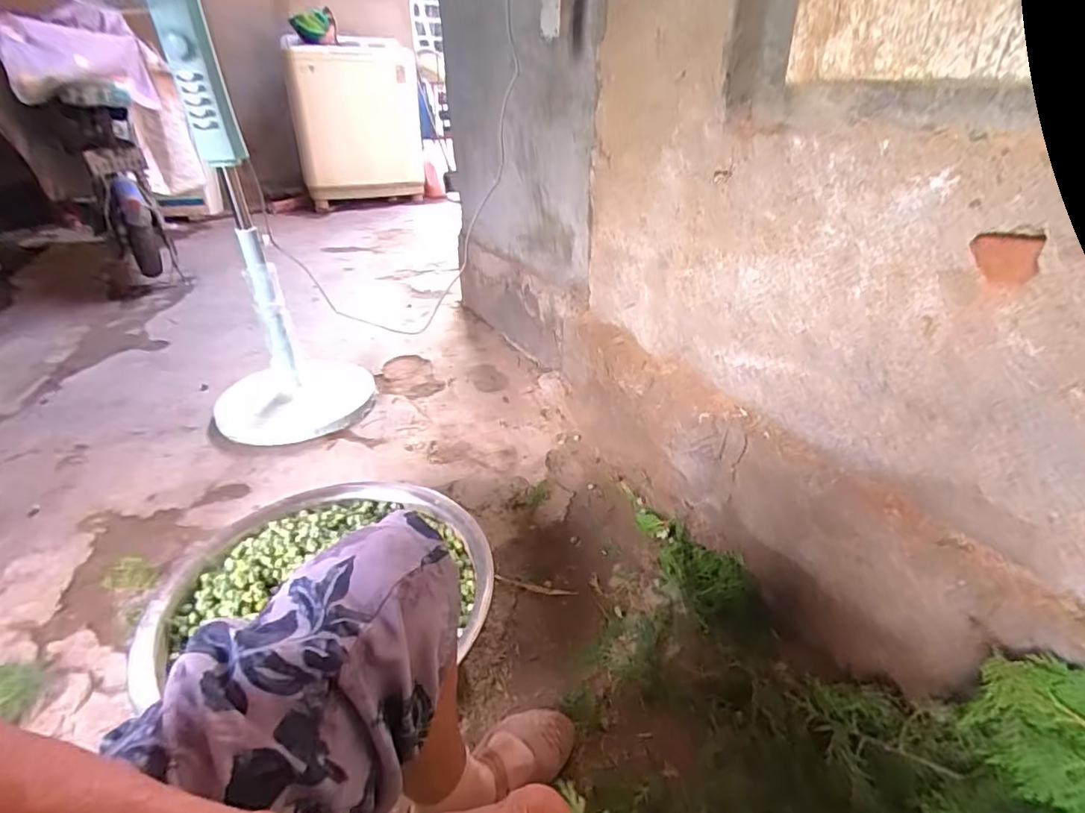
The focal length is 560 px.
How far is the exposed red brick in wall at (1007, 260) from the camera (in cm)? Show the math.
Edges: (969, 245), (1044, 245)
Real span ≈ 8.0 cm
Span in the image = 1044 - 969 = 75 px
Depth = focal length * real span / span in the image = 560 * 8.0 / 75 = 59.7 cm
